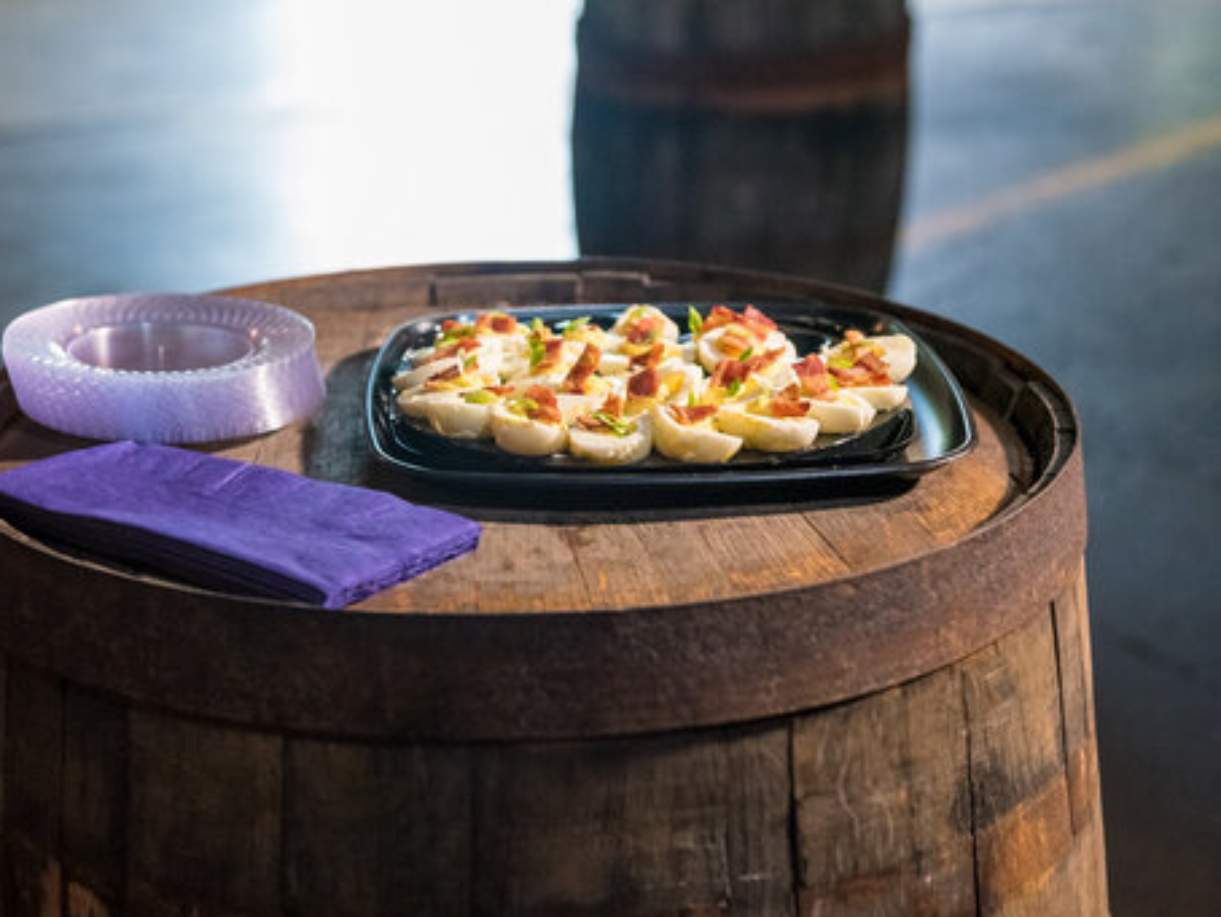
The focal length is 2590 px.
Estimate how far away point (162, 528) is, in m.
1.169
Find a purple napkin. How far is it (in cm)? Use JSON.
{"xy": [229, 523], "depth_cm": 118.8}
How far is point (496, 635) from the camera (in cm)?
109.5
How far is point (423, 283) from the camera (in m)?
1.610
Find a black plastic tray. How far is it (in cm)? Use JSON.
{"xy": [824, 461], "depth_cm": 126.3}
